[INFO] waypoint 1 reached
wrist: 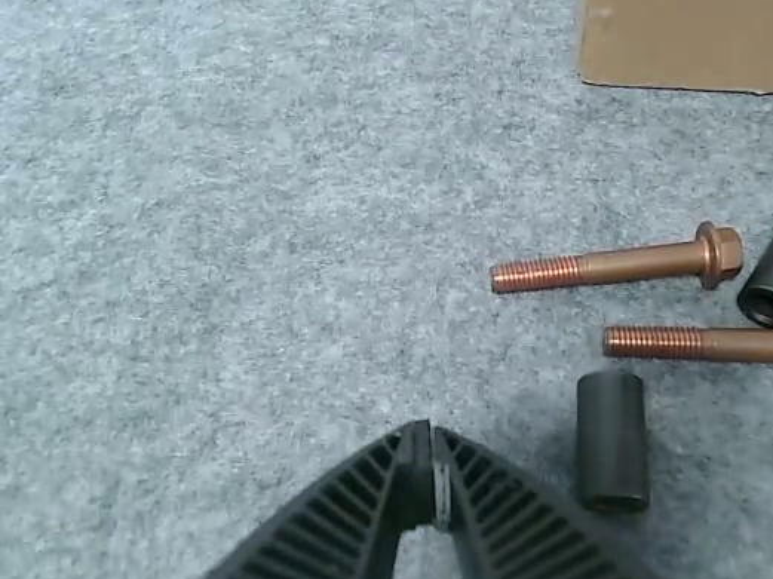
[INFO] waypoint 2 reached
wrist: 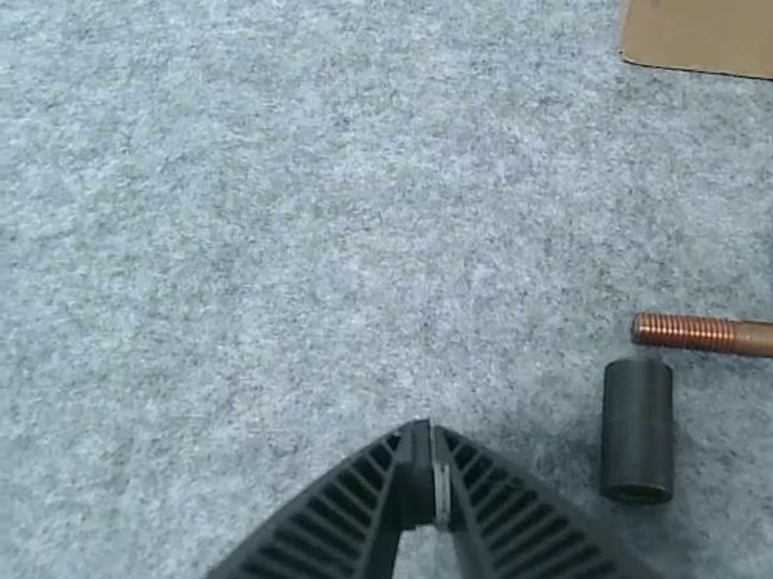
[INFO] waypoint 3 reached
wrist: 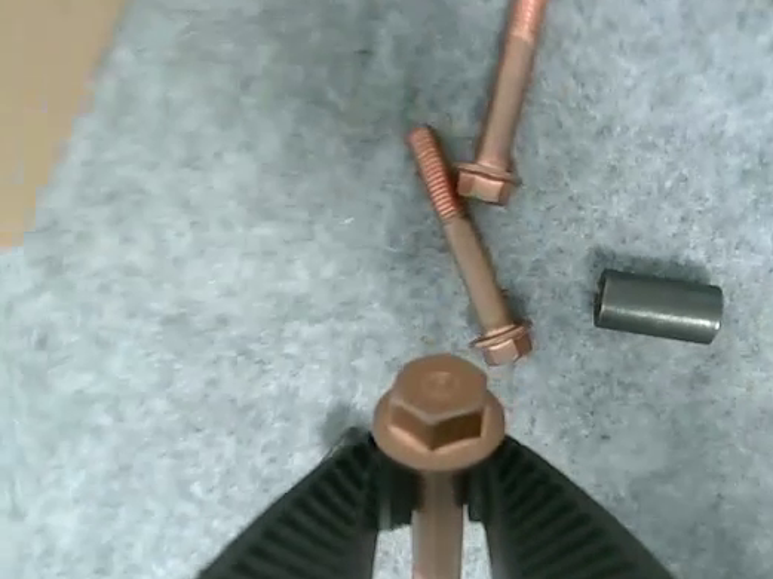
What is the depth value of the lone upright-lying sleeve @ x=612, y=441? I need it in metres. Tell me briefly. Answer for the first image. The depth is 0.141 metres.
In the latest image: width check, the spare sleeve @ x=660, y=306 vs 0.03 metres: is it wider no
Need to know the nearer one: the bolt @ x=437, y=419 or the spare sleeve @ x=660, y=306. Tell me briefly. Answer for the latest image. The bolt is closer to the camera.
